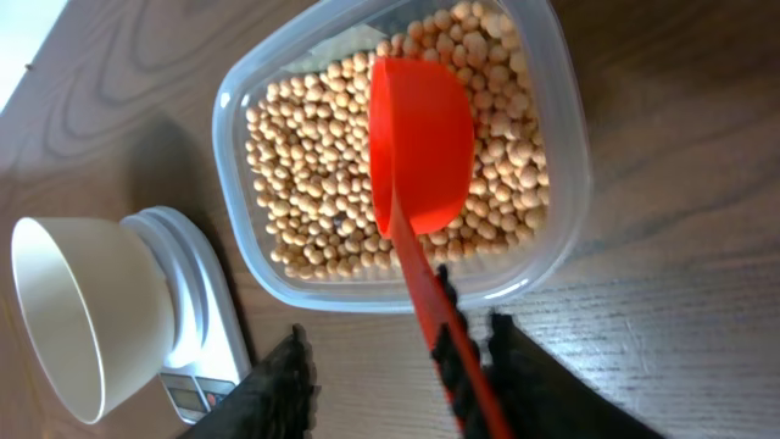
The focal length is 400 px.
Measured along the approach axis, the fingertips are short of the scoop by 52 millimetres.
The left-right offset of the scoop with respect to the end effector is 11 millimetres to the right.
Measured left/right from the fingertips, the scale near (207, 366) sits 158 millimetres to the left.
For the fingertips to be even with the scale, the arm must advance 188 millimetres.
